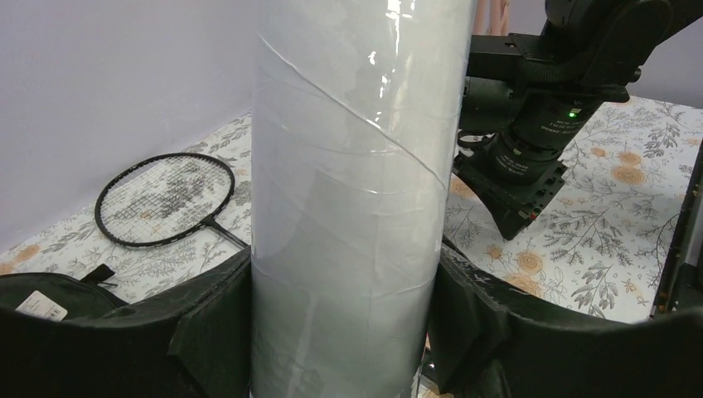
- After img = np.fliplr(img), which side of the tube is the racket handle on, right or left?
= right
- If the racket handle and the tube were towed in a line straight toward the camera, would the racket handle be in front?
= no
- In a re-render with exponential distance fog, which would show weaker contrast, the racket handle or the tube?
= the racket handle
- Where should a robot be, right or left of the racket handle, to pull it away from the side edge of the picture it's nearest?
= right
